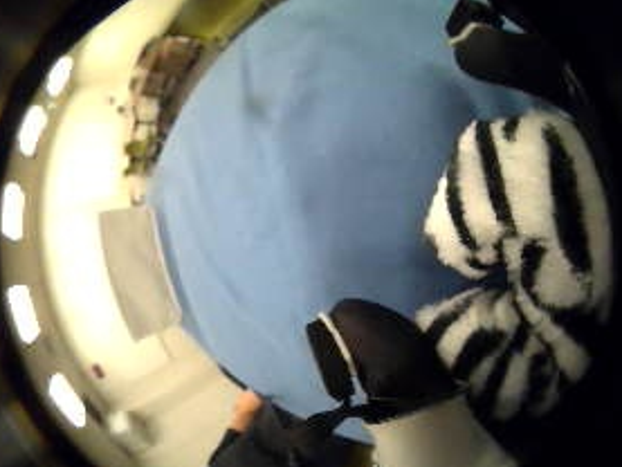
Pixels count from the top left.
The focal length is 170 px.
Input: How much farther away does point 133,225 sit than point 317,171?
Output: 0.184 meters.
Input: In this picture, how far from the camera is point 147,331?
Output: 0.270 meters.
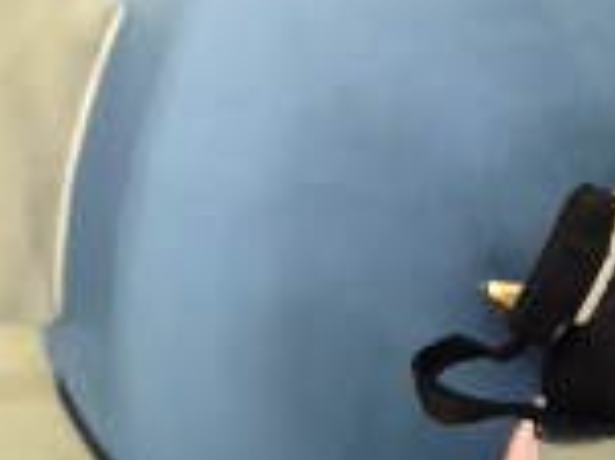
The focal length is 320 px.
Input: How much farther away does point 112,38 sit than point 547,38?
Output: 0.145 meters.
Input: In this picture, how far from the camera is point 409,352?
Output: 0.100 meters.
